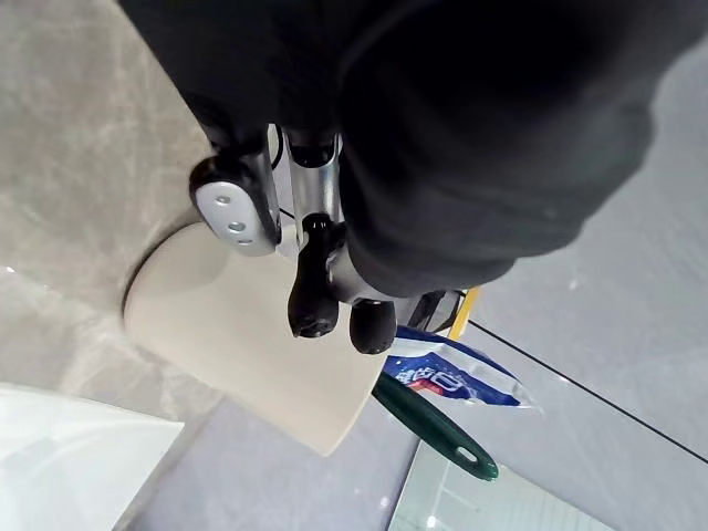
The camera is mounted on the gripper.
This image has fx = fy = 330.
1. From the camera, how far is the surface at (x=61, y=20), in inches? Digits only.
2.7
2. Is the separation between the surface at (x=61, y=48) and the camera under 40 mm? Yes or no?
No.
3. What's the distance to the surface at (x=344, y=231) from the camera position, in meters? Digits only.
0.100
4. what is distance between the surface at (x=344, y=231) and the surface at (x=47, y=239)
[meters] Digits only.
0.084
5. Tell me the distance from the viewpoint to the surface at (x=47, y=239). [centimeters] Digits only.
9.5
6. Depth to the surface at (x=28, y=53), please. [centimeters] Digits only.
6.7
